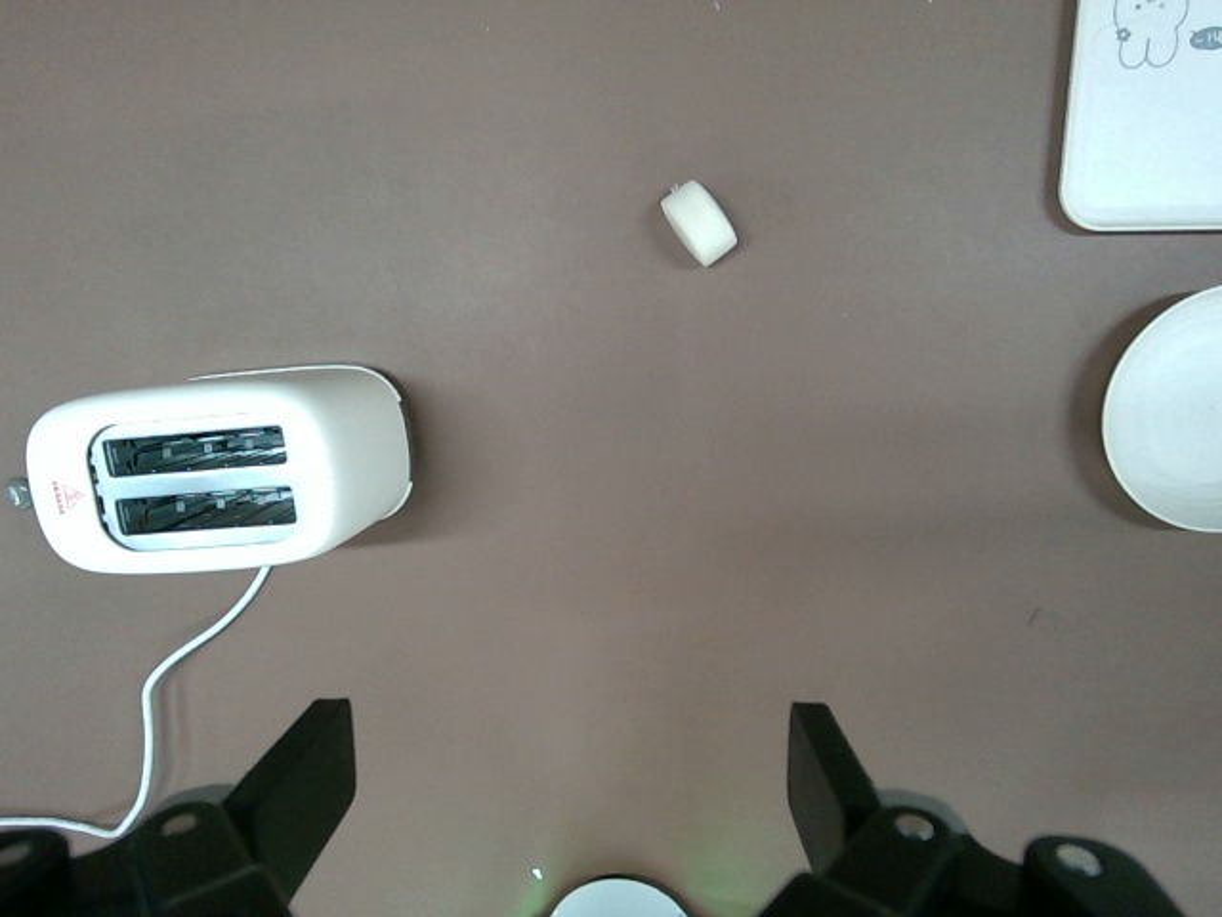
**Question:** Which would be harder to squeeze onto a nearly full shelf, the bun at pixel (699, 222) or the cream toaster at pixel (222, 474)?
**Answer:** the cream toaster

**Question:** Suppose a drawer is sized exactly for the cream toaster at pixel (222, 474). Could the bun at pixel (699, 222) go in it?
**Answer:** yes

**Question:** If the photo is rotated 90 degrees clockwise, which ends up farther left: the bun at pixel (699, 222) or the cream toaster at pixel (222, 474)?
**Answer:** the cream toaster

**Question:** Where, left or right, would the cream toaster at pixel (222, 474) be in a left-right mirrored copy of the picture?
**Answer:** right

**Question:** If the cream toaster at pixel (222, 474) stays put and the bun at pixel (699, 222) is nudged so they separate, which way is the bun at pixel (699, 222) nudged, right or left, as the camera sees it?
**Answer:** right

